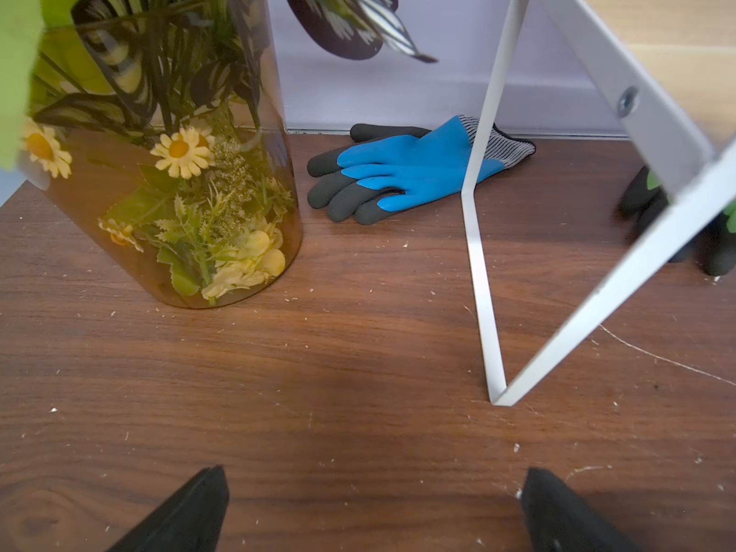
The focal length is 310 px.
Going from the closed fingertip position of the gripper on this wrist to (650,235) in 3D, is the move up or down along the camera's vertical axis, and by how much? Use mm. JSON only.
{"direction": "up", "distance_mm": 68}

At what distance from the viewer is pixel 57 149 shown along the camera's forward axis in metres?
0.141

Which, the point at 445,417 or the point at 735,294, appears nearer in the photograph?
the point at 445,417

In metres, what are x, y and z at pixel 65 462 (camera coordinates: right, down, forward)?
(-0.179, 0.103, 0.175)

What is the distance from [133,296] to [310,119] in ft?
0.948

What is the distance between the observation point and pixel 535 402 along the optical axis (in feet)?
0.648

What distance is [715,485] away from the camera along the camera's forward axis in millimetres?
171

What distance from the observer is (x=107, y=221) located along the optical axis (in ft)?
0.579

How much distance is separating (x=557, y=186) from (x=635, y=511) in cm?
26.9

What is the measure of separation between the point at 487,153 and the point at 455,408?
250 millimetres

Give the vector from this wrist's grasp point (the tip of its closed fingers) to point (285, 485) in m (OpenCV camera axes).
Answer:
(-0.047, 0.055, 0.077)

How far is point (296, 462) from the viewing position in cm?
17.6

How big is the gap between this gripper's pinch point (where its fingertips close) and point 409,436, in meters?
0.103

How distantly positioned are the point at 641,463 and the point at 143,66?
0.318m

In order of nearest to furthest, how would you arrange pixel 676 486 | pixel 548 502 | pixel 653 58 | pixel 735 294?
pixel 548 502
pixel 653 58
pixel 676 486
pixel 735 294

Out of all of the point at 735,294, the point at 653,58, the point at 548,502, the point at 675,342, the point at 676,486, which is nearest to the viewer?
the point at 548,502

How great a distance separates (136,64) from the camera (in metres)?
0.131

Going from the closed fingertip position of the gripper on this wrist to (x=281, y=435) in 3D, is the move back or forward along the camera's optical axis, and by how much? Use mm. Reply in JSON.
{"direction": "forward", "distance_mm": 93}

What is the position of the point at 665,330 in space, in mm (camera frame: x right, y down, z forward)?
(223, 39, 230)

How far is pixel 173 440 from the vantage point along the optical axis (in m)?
0.182

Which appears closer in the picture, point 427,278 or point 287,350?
point 287,350

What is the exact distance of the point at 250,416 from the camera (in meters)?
0.191

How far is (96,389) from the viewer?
201 millimetres

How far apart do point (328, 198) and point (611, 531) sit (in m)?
0.276

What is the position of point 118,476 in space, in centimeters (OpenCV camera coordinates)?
(-14.4, 10.8, 17.1)

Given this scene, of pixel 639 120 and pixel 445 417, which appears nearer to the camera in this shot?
pixel 639 120

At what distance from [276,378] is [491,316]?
16.2 cm
